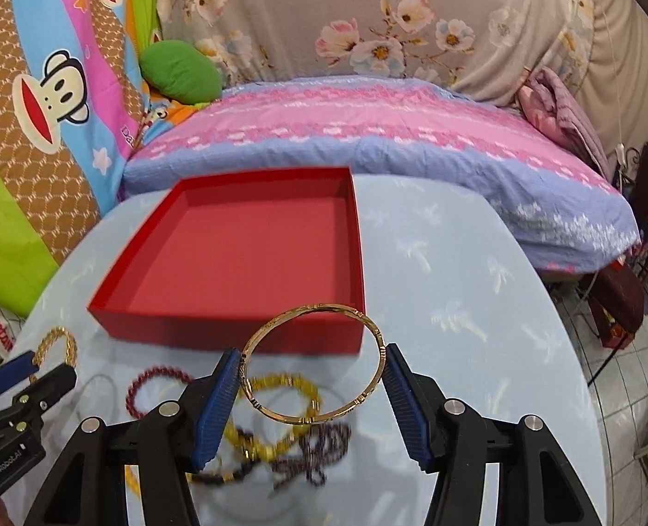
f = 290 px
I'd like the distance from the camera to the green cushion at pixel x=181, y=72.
0.713 meters.

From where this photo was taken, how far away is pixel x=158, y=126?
0.622 meters.

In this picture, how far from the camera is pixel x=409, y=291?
0.260 meters.

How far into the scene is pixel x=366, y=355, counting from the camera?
0.213 meters.

